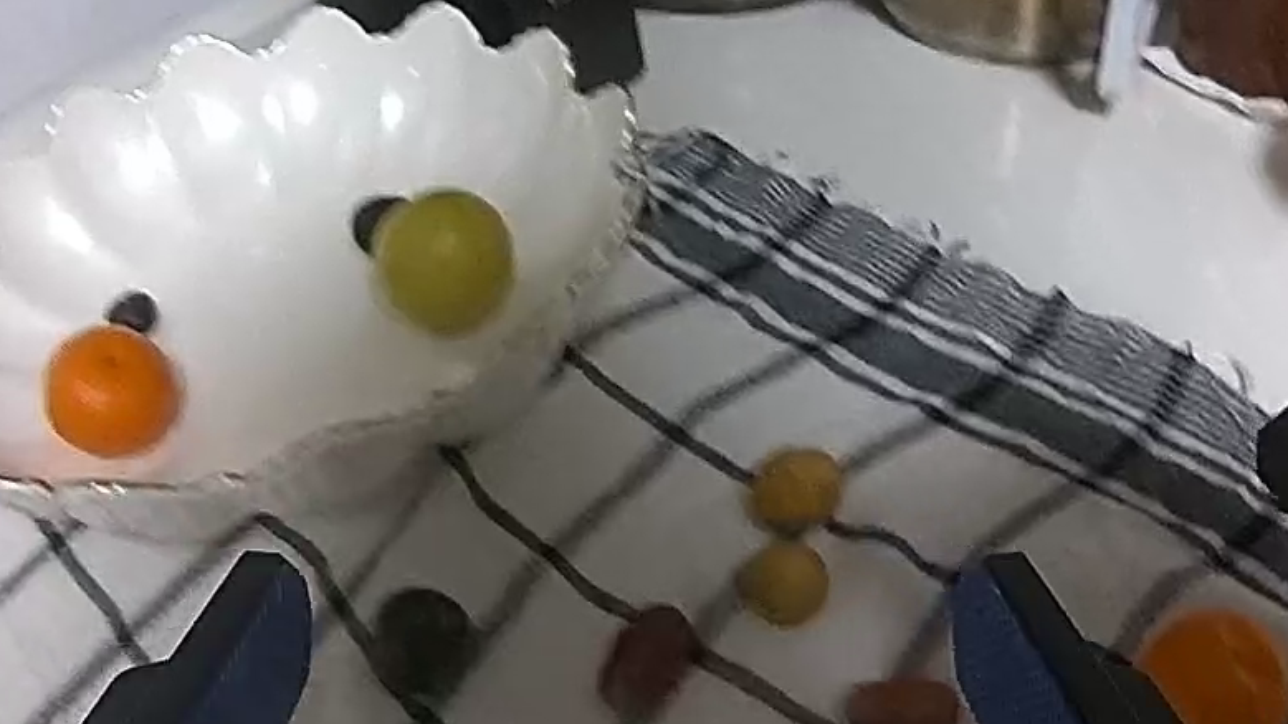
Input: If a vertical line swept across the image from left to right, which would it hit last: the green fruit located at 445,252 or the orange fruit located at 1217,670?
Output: the orange fruit
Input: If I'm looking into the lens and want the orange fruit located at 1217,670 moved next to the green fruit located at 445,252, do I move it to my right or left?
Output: right
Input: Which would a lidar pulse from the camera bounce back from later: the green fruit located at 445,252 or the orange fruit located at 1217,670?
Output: the green fruit
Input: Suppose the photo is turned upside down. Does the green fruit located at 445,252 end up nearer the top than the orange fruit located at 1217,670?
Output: no
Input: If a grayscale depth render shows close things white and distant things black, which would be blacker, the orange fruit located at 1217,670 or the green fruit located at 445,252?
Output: the green fruit
